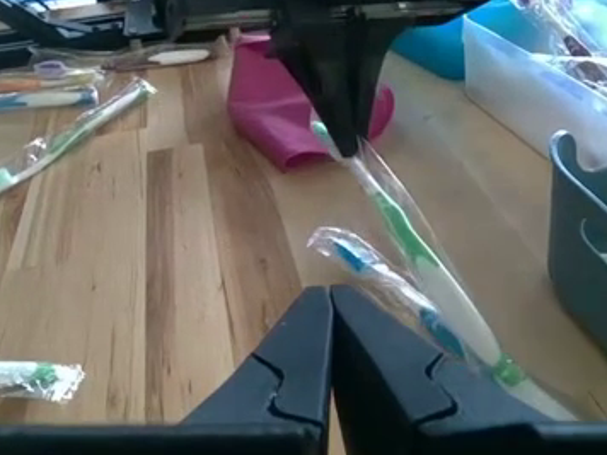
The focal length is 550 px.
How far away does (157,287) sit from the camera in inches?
12.41

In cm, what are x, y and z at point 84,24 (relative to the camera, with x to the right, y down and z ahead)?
(-24.0, -22.3, 58.8)

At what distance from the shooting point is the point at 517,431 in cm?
4.1

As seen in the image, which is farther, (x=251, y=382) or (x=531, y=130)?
(x=531, y=130)

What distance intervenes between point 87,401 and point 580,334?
0.24 metres

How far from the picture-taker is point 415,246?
0.32 meters

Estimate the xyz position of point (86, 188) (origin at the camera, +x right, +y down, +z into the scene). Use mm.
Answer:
(-158, -29, 395)

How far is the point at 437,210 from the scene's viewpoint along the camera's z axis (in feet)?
1.16

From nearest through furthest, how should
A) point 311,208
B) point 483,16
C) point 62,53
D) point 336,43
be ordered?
point 336,43 < point 311,208 < point 483,16 < point 62,53

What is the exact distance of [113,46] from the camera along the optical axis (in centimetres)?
57.2

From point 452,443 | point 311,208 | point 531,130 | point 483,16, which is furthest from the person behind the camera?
point 483,16

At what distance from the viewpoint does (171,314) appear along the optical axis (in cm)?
30.0

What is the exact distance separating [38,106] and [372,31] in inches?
13.51

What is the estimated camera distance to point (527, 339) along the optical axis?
274 mm

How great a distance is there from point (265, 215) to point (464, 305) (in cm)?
13.8

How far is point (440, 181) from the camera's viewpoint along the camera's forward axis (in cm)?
37.8

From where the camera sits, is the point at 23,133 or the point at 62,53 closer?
the point at 23,133

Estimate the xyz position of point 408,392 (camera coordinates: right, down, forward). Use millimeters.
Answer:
(12, 19, 65)

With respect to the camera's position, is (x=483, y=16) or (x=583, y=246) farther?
(x=483, y=16)

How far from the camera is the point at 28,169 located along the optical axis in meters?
0.41

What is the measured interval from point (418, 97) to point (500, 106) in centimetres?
6.9

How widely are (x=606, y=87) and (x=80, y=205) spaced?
353 mm

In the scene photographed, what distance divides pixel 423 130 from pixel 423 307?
0.608 feet
